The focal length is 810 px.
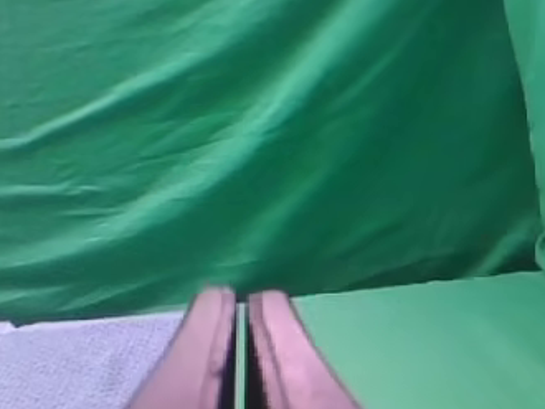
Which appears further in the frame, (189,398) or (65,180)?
(65,180)

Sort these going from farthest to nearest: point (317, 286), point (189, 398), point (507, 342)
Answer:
1. point (317, 286)
2. point (507, 342)
3. point (189, 398)

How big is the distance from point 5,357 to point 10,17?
305 millimetres

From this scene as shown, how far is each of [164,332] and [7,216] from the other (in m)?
0.202

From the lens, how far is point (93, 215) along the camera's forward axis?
0.787 metres

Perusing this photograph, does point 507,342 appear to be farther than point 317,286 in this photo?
No

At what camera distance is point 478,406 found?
1.814 ft

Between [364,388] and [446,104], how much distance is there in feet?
0.913

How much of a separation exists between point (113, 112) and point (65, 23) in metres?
0.094

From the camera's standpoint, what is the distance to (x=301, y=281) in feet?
2.583

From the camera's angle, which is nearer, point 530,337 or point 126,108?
point 530,337

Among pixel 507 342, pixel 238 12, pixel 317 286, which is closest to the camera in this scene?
pixel 507 342

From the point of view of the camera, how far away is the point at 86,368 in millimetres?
677

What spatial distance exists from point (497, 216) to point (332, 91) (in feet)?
0.629

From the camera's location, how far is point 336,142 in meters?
0.744

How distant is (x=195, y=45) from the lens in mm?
730

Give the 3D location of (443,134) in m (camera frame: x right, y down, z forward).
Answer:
(0.155, -0.064, 0.745)

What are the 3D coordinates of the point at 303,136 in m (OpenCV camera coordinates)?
(0.028, -0.063, 0.747)

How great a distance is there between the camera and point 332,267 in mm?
784

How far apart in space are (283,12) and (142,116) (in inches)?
6.46

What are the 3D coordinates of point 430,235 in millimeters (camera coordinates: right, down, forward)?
(146, 27, 774)

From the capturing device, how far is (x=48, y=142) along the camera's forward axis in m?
0.767

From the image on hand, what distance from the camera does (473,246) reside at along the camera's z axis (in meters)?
0.776
